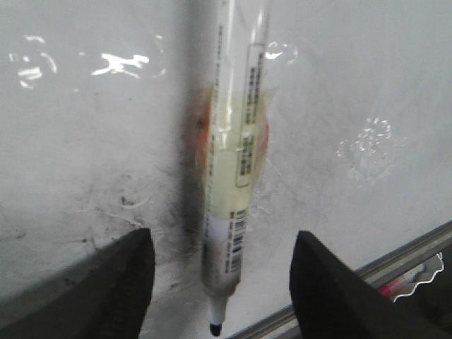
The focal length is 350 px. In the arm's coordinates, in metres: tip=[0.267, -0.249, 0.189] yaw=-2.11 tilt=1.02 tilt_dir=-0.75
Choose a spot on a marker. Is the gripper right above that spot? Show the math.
Marker: at (237, 131)
Spot straight below the gripper: (220, 258)
Error right in the picture ≈ -0.009 m, after correcting for the viewing angle (in raw pixels, the point is right of the landing spot)
Error up in the picture ≈ 0.026 m
Picture right, in the arm's axes = (cos(yaw), sin(yaw)) = (cos(-2.11), sin(-2.11)) = (-0.513, -0.858)
Picture up, in the arm's axes = (-sin(yaw), cos(yaw)) = (0.858, -0.513)
Move = error right · picture right + error up · picture up = -0.009 · (-0.513, -0.858) + 0.026 · (0.858, -0.513) = (0.027, -0.006) m
Target = tip + move = (0.267, -0.249) + (0.027, -0.006) = (0.294, -0.255) m
Distance to move = √(0.027² + (-0.006)²) = 0.028 m
Lined up (within 0.02 m)? 0.028 ≥ 0.02, so no
